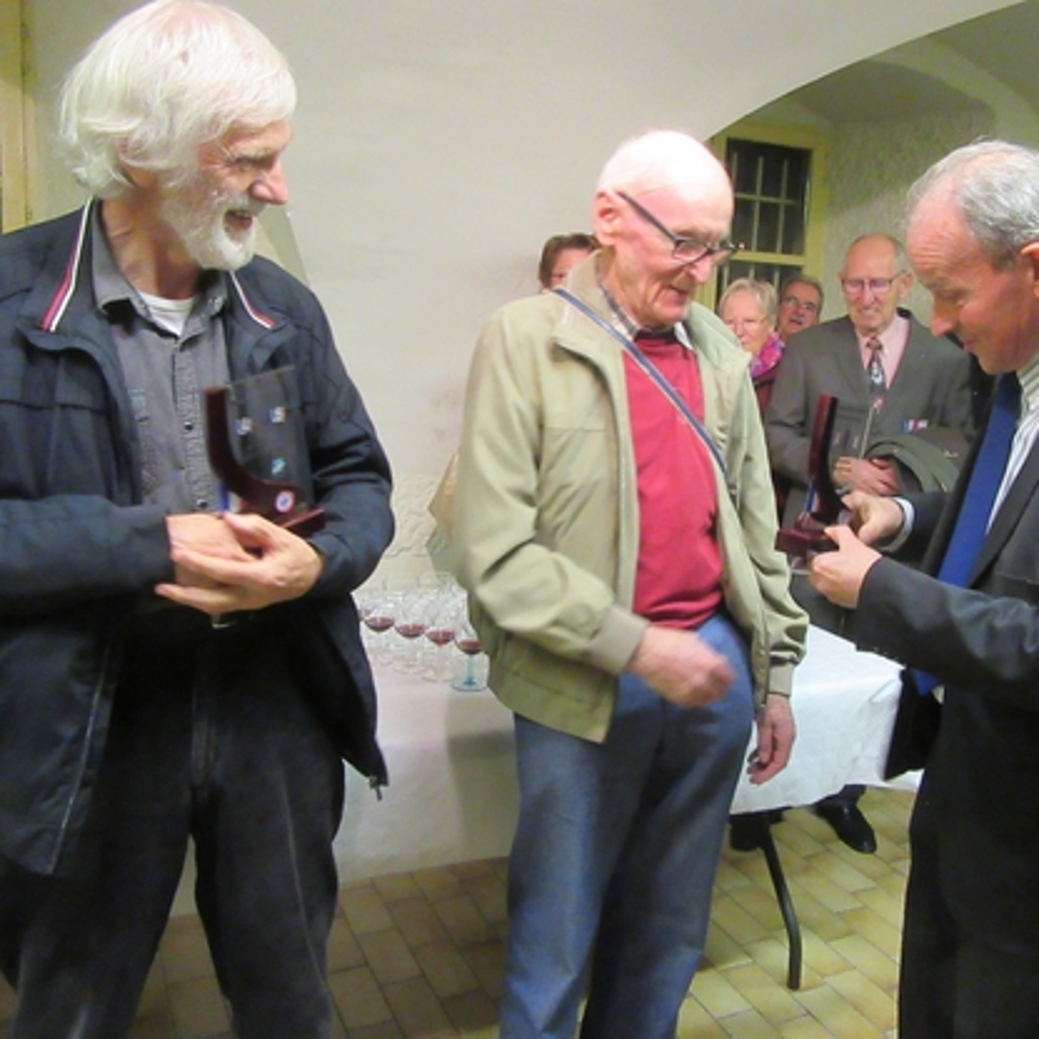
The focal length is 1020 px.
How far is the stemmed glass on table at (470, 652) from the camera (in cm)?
199.9
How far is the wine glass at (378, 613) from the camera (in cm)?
227.9
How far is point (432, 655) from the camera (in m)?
2.123
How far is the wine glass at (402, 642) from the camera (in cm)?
217.8
